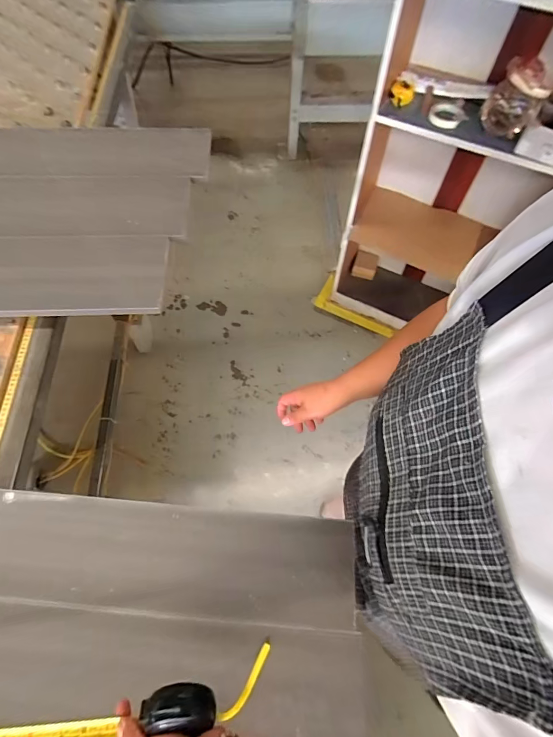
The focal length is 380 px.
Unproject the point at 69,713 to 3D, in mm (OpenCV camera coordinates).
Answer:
(-243, 404, 444)

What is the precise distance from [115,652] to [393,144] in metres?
1.44

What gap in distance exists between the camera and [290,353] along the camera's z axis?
5.431ft

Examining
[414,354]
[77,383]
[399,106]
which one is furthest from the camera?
[77,383]

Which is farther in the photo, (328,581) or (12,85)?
(12,85)

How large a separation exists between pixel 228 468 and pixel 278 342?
58.1cm

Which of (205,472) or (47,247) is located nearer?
(47,247)

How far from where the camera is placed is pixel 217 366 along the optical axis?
1.63m

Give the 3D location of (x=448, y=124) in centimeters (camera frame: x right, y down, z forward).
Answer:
(46.2, -65.4, 101.7)

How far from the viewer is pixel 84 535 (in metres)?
0.54

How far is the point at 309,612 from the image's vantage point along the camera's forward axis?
20.21 inches

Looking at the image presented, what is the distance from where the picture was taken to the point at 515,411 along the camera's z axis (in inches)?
9.23

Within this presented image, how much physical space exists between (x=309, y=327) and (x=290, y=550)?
4.113ft

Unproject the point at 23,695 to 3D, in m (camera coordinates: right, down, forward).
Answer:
(-0.301, 0.390, 0.451)

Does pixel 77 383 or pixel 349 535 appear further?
pixel 77 383

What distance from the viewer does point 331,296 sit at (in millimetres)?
1729

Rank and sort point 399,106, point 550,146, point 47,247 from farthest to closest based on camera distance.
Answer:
point 399,106, point 550,146, point 47,247

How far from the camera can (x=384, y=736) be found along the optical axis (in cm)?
110.3

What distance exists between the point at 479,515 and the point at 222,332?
1532 millimetres

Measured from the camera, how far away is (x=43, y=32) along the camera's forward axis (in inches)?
48.63

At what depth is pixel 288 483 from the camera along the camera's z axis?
1.44m

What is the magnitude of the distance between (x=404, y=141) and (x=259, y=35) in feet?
3.49

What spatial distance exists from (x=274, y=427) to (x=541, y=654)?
4.300ft
